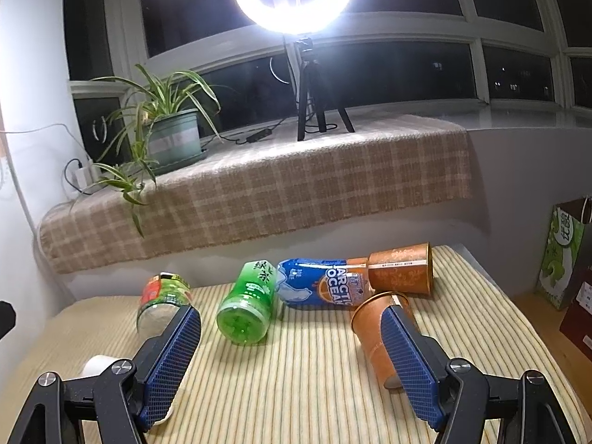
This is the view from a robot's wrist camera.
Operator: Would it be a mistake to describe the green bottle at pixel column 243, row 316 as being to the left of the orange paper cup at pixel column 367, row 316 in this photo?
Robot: No
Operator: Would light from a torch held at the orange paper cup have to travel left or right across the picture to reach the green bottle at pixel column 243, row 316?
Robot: Left
